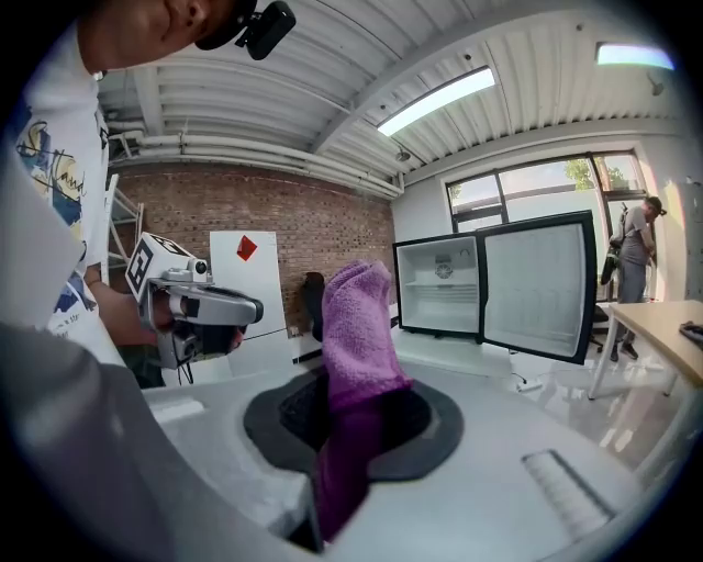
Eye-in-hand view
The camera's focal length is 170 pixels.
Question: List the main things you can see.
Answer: Purple fabric item, open fridge, handheld gripper, two people, table, windows, ceiling lights

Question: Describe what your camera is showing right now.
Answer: A fuzzy purple piece of fabric is held up close in front of me in a bright room, with an open small fridge behind it, a person holding a gripper device on the left and another person standing near the windows on the right.

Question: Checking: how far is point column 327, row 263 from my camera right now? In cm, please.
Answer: 215

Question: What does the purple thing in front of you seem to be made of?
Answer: It seems to be made of a soft, fuzzy fabric.

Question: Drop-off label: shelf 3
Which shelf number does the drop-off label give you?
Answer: Shelf 3

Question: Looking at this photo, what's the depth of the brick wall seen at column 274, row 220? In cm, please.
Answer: 168

